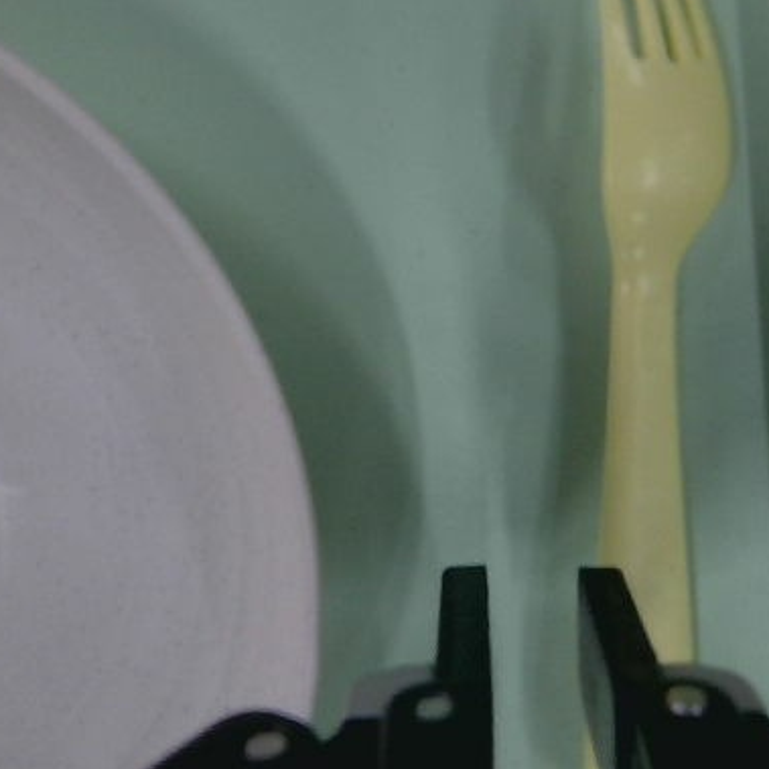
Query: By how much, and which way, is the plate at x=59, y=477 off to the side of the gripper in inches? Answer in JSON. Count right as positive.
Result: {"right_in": -3.4}
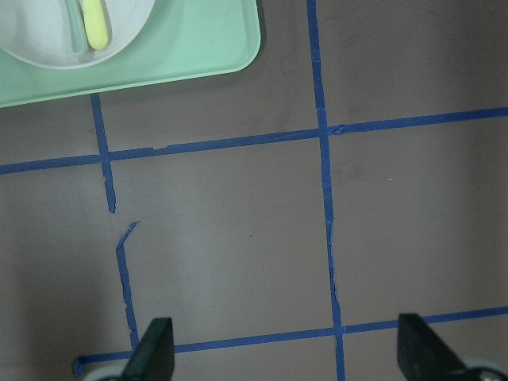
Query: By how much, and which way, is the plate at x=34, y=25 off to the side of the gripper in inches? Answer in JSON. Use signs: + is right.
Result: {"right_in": -9.7}
